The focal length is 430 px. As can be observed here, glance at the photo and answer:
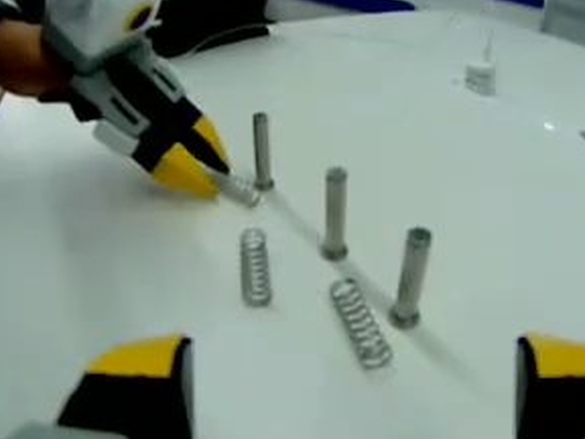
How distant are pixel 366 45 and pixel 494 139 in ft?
1.269

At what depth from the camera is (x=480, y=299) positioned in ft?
0.732

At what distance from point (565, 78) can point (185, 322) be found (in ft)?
2.210

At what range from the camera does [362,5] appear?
3062 mm

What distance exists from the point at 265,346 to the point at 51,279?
14.4 centimetres

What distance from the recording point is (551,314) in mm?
207

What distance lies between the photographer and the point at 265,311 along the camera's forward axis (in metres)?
0.228

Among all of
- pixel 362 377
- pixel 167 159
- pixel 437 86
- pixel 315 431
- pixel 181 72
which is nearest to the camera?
pixel 315 431

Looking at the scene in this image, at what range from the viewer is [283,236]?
11.01 inches

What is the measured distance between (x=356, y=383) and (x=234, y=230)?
135 millimetres

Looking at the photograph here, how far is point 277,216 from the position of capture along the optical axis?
297mm

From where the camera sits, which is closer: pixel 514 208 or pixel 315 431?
pixel 315 431

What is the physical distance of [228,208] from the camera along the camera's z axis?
30.6 centimetres

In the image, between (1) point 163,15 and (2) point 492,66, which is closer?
(2) point 492,66

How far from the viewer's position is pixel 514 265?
0.797 feet

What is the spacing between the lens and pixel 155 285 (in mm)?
243

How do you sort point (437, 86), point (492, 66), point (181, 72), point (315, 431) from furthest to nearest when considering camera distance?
point (181, 72) > point (437, 86) > point (492, 66) > point (315, 431)

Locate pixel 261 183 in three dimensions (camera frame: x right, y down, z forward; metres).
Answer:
(-0.024, -0.026, 0.322)

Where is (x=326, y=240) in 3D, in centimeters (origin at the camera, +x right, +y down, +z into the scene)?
(2.0, 1.3, 25.7)

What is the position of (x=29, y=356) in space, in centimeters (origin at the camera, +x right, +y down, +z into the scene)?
(-14.3, 8.0, 19.2)

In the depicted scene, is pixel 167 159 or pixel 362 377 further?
pixel 167 159

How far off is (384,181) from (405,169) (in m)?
0.028

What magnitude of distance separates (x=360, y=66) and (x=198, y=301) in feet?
1.533
